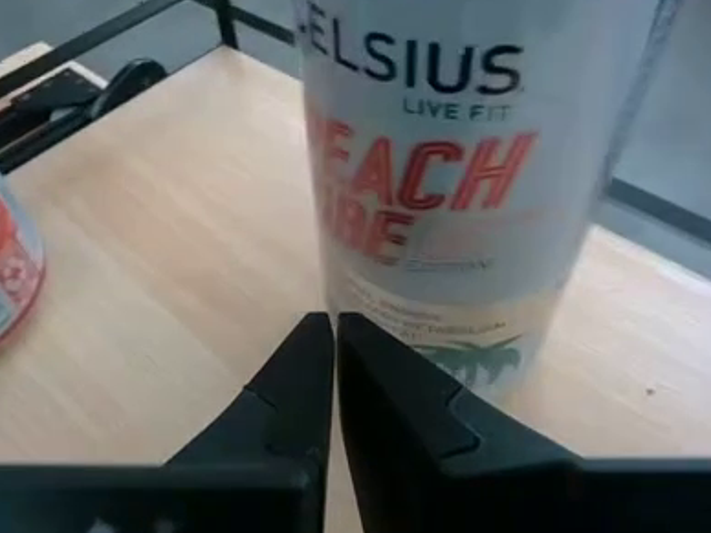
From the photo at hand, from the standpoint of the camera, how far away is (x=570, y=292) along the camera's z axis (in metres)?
0.18

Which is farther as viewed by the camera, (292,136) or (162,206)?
(292,136)

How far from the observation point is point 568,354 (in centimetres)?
16.5

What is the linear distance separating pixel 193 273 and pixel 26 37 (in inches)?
102.23

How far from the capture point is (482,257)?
0.318 ft

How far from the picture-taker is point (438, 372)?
3.24 inches

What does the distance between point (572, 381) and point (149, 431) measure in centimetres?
11.0

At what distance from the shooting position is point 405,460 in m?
0.07

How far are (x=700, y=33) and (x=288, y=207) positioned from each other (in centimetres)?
223.7

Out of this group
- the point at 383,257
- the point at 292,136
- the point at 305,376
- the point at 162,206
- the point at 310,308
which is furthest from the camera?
the point at 292,136

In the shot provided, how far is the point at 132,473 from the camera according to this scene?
34 mm

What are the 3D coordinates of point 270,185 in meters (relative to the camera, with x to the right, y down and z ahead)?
(-0.030, -0.028, 0.206)

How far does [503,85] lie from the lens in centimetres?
7.2

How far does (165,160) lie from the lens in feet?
0.71

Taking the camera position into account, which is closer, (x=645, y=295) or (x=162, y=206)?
(x=645, y=295)

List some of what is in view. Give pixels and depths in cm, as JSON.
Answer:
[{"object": "white can", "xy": [437, 328], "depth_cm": 11.0}, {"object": "shelf", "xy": [160, 282], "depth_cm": 18.0}, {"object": "tall white canned beverage", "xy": [455, 136], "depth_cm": 7.8}]

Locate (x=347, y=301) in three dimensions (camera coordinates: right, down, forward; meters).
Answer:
(-0.002, 0.006, 0.113)
